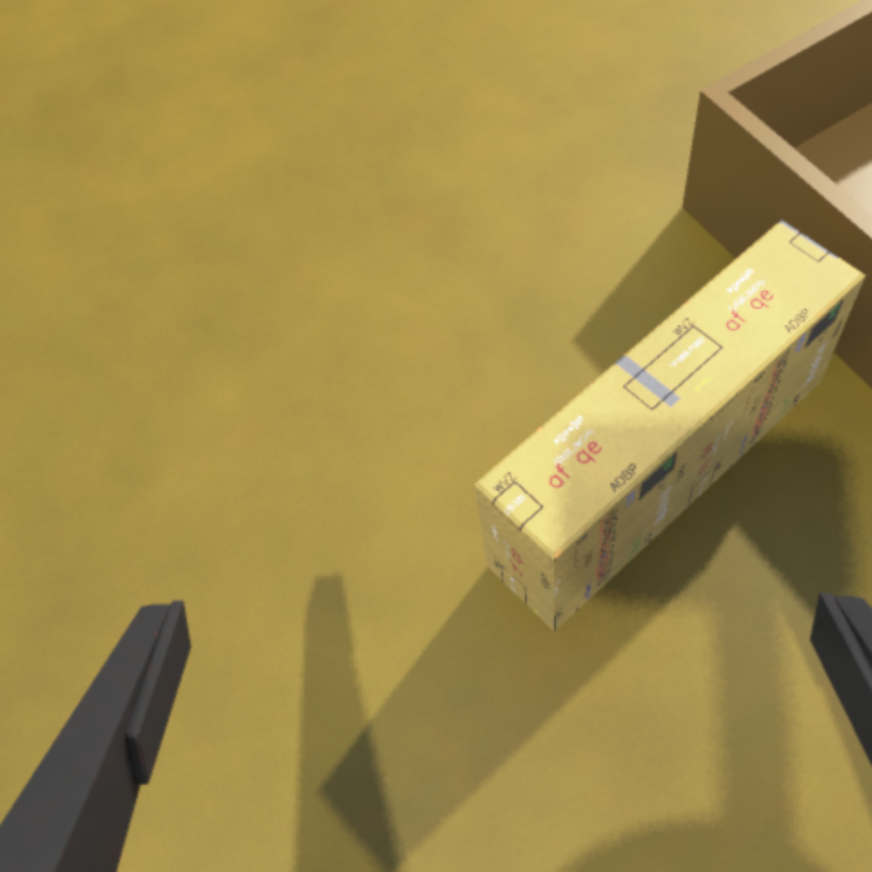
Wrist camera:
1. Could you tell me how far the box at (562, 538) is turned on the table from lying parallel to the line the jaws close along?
41 deg.
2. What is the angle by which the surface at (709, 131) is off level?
90 deg.
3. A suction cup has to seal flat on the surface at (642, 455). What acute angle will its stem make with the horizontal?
90 deg.
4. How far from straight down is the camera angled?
30 deg.
